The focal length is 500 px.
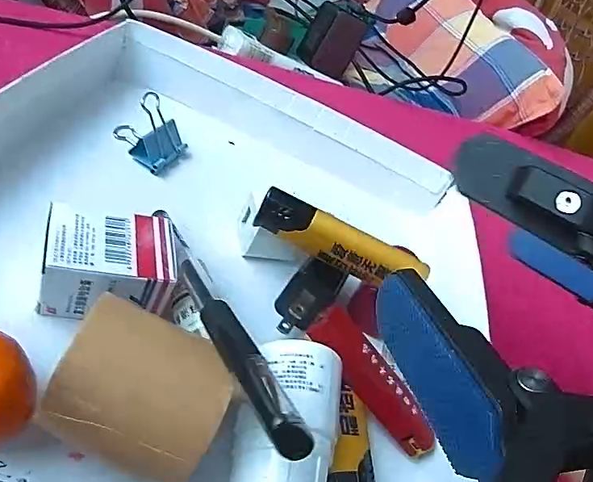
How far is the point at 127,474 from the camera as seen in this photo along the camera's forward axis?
0.493 ft

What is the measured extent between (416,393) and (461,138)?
42.0 cm

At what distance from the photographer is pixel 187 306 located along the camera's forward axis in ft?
0.619

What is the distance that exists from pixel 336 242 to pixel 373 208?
0.120m

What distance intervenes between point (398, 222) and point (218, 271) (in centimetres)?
14.3

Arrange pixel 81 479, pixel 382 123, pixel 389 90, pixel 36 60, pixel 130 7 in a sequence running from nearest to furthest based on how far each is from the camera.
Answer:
pixel 81 479, pixel 36 60, pixel 130 7, pixel 382 123, pixel 389 90

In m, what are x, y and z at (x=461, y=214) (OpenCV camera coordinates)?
(0.104, -0.013, 0.302)

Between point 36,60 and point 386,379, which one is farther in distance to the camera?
point 36,60

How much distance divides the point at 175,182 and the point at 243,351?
0.128 metres

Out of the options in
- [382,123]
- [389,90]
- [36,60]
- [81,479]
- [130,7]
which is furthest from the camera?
[389,90]

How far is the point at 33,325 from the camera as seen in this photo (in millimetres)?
169

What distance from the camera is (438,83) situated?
597 mm

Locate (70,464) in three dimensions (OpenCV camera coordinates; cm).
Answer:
(-6.9, 7.9, 14.3)

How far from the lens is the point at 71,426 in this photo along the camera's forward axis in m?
0.119

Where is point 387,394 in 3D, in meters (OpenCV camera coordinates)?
(0.040, 0.065, 0.201)

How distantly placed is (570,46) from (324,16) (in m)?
0.482

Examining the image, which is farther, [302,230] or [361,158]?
[361,158]

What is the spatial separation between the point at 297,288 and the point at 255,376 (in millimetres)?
62

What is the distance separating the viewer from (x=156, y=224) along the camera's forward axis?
0.619ft

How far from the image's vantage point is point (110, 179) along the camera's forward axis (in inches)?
9.45

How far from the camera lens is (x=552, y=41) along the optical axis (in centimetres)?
54.5

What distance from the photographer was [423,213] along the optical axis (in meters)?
0.338

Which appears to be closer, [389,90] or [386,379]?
[386,379]
